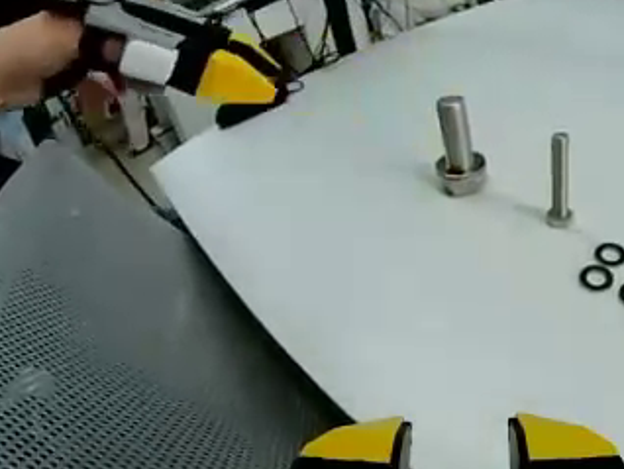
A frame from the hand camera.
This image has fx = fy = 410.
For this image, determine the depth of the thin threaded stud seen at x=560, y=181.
199 mm
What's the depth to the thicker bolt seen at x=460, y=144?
255 mm
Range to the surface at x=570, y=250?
198 mm
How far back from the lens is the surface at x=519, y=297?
190 mm
